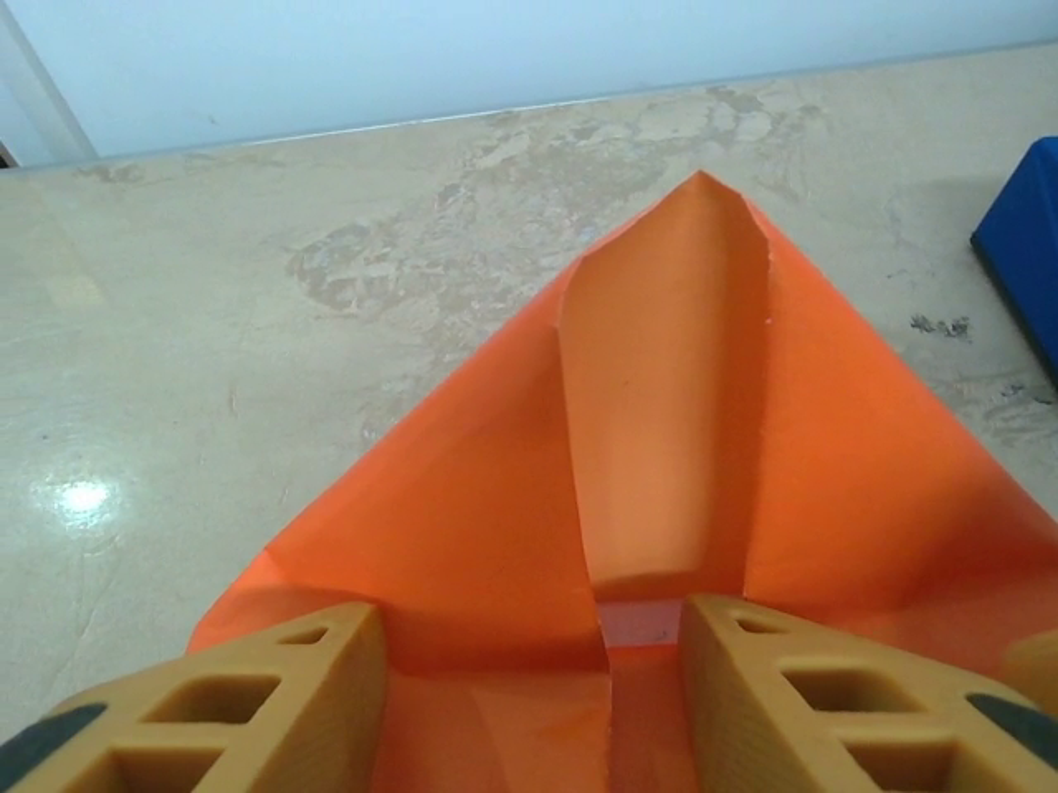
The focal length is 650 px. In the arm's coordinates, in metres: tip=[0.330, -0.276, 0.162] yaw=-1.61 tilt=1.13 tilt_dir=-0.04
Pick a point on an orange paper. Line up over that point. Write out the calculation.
Orange paper: at (688, 422)
Going straight down, the gripper lands at: (527, 627)
Gap right in the image: about 0.022 m
Gap up in the image: about 0.020 m
Image right, in the arm's axes = (cos(yaw), sin(yaw)) = (cos(-1.61), sin(-1.61)) = (-0.039, -0.999)
Image up, in the arm's axes = (-sin(yaw), cos(yaw)) = (0.999, -0.039)
Move = gap right * image right + gap up * image up = 0.022 * (-0.039, -0.999) + 0.020 * (0.999, -0.039) = (0.019, -0.023) m
Target = tip + move = (0.330, -0.276) + (0.019, -0.023) = (0.349, -0.299) m
Length of the move = sqrt(0.019^2 + (-0.023)^2) = 0.030 m
Lined up already (within 0.02 m)? 0.030 >= 0.02, so no
